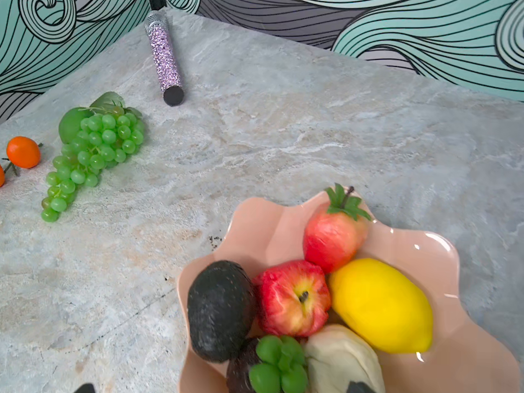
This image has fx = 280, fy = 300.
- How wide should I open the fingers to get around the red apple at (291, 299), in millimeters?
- About 60 mm
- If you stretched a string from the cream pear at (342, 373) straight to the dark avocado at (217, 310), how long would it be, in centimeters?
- About 10 cm
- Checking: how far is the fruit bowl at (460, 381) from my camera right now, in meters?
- About 0.21 m
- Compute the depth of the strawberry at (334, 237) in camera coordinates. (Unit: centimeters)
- About 24 cm
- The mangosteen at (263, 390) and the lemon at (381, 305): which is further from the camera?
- The lemon
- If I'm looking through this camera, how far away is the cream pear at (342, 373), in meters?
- About 0.20 m
